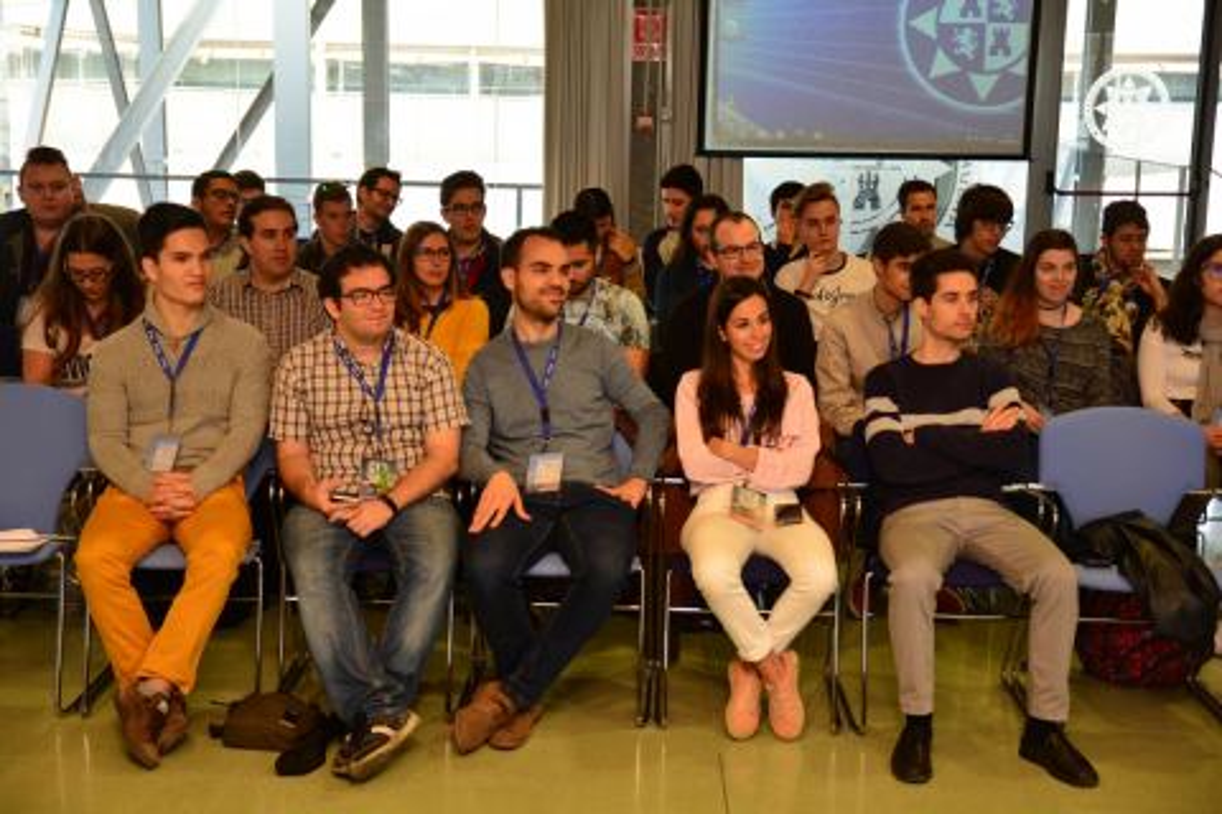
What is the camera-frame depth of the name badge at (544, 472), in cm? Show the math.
Edge pixels: (544, 452), (544, 492)
True span across the line of sight ≈ 11.1 cm
Span in the image = 492 - 452 = 40 px
Focal length ≈ 1390 px
Depth = focal length * true span / span in the image = 1390 * 11.1 / 40 = 385.7 cm
